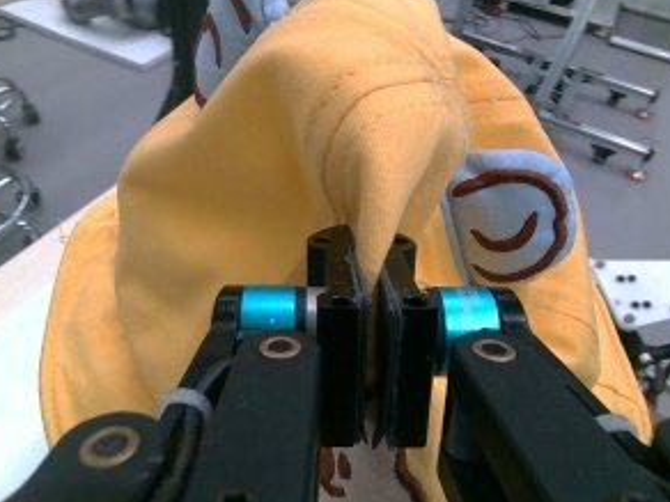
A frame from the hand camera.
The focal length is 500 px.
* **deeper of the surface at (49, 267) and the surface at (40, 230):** The surface at (40, 230).
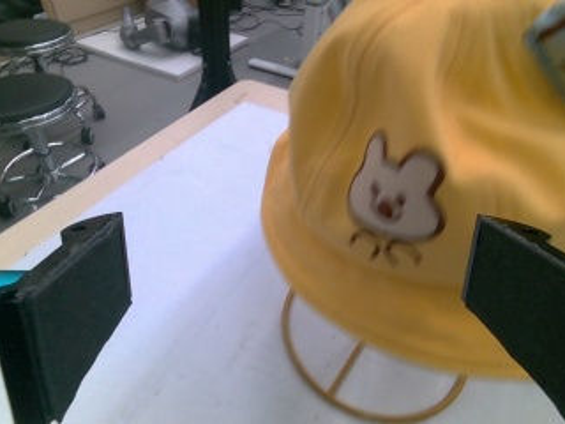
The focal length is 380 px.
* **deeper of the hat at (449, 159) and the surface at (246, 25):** The surface at (246, 25).
